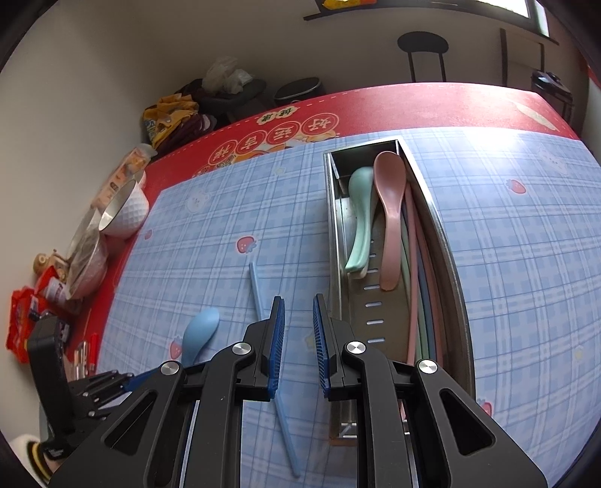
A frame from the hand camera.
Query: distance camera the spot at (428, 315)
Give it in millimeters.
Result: 160 millimeters.
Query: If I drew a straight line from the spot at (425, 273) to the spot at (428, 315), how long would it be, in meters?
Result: 0.038 meters.
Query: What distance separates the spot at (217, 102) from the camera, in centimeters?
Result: 81.6 centimeters.
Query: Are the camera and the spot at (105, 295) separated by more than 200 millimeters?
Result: Yes.
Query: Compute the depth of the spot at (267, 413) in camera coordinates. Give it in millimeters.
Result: 167 millimeters.
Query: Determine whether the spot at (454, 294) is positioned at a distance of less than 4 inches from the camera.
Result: No.
